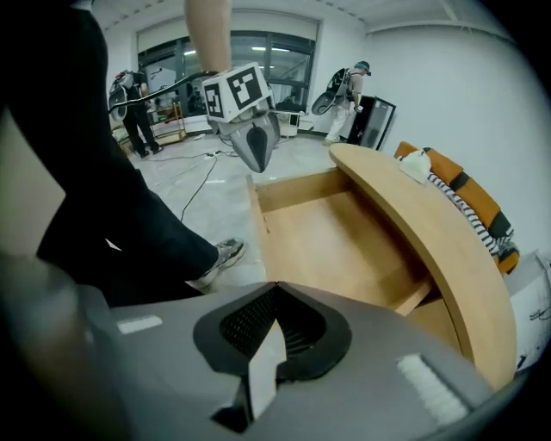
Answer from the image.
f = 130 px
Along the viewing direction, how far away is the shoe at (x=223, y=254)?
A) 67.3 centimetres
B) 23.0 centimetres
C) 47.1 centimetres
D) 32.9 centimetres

C

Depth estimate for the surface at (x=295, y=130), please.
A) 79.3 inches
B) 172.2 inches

A

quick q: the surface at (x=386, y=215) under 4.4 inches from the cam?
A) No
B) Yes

A

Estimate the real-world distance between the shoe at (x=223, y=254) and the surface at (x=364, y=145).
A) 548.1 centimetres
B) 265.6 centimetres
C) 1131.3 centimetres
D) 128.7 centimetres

B

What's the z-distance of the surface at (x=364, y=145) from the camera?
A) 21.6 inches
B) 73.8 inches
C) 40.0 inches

B

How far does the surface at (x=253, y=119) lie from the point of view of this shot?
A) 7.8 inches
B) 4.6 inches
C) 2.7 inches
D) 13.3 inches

A

